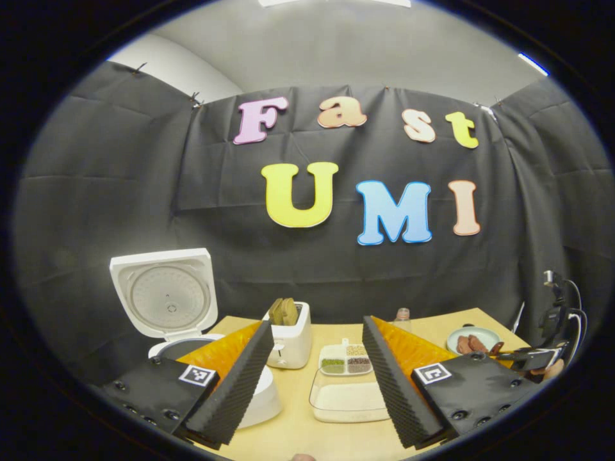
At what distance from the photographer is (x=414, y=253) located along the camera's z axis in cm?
86.4

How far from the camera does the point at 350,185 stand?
0.90 meters

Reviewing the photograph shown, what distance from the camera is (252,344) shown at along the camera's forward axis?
103 mm

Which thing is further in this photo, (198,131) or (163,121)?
(198,131)

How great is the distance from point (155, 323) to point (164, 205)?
77.2 centimetres

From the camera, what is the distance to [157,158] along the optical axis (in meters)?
0.82

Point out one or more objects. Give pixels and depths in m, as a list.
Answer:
- cooker (186, 349): 0.376 m

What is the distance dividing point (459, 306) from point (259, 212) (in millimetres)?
1214

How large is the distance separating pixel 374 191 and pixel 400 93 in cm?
75.9

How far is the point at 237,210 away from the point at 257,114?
0.63 meters

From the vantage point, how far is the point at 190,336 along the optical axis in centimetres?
42.9

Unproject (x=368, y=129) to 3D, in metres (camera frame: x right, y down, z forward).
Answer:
(0.303, -0.587, 0.884)

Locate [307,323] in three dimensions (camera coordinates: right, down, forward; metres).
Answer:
(-0.001, 0.343, 0.606)

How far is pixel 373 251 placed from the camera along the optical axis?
88.9 cm

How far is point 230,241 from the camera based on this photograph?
0.95 metres

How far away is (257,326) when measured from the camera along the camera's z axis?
0.13m
